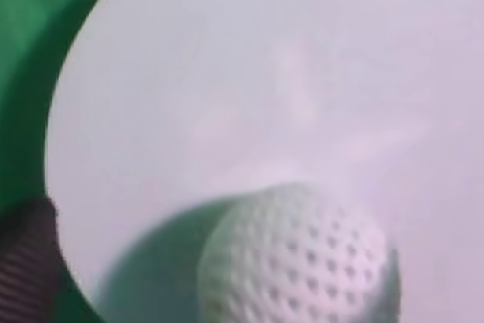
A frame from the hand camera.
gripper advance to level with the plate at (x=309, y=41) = 4.5 centimeters
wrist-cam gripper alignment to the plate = Right 0.5 centimeters, up 2.4 centimeters
